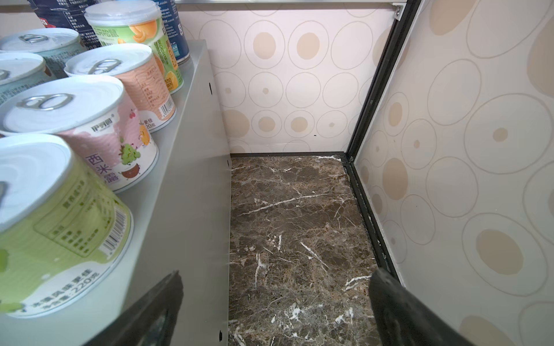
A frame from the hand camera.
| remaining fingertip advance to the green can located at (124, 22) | 18.6 cm |
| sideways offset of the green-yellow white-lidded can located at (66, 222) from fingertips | Left: 10.3 cm |
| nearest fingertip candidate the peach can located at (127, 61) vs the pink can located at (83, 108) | The pink can |
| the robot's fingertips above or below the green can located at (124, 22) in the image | Below |
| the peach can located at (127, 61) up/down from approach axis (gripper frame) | Up: 9.3 cm |
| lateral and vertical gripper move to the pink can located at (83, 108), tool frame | Left: 12.9 cm, up: 6.5 cm |
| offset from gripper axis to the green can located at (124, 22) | Left: 15.6 cm, up: 12.8 cm |
